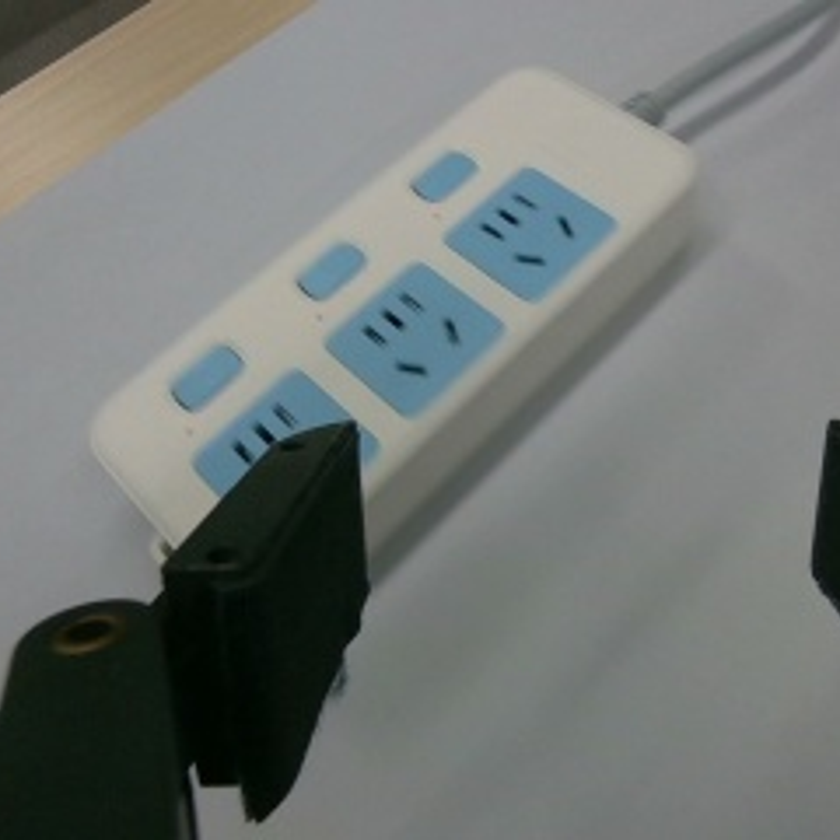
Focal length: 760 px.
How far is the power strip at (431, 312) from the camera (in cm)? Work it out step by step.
Physical size ≈ 16.3 cm
Edges: (169, 540), (645, 127)
Apparent size = √((645 - 169)² + (540 - 127)²) = 630 px
Distance = focal length × physical size / apparent size = 760 × 16.3 / 630 = 19.7 cm
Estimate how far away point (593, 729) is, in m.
0.174
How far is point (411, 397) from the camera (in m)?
0.181
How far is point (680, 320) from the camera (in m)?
0.223
